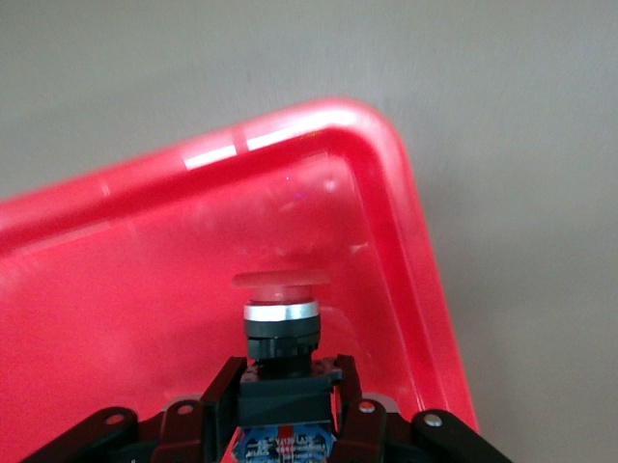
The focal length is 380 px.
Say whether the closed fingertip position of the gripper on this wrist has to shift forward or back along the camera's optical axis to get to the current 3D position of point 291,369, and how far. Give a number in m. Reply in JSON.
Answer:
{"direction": "back", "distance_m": 0.024}

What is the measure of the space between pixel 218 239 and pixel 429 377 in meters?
0.142

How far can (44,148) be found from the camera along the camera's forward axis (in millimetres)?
205

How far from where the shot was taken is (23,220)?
0.595 ft

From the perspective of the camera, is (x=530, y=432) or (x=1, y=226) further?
(x=530, y=432)

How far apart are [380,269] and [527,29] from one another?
15.3cm

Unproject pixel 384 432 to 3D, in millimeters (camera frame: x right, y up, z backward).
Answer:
(21, -56, -106)

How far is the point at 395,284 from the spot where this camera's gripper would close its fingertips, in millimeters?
80

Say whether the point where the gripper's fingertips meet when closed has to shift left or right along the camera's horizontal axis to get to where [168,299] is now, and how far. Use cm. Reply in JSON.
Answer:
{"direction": "left", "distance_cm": 7.3}

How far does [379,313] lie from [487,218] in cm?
8.3

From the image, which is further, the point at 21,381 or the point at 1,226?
the point at 21,381

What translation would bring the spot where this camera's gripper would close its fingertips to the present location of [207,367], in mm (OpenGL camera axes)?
(-53, -17, -59)

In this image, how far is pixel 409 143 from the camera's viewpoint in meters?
0.208

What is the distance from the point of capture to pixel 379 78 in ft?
0.666

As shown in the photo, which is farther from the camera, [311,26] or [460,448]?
[311,26]

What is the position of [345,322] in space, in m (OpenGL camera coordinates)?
(0.020, -0.051, -0.221)

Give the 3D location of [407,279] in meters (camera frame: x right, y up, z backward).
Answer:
(0.049, -0.023, -0.194)

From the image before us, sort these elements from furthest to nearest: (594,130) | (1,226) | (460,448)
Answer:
(594,130) > (1,226) > (460,448)

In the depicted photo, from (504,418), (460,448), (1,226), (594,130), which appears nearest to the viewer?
(460,448)

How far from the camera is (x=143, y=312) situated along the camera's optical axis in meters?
0.218

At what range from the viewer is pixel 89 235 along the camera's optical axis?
210 mm

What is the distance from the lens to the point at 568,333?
22.7cm

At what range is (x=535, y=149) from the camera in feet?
0.691

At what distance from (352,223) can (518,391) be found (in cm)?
15.0

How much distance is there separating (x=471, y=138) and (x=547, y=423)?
0.610 ft

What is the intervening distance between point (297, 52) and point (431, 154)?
0.092 meters

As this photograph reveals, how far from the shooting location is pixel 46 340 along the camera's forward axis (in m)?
0.219
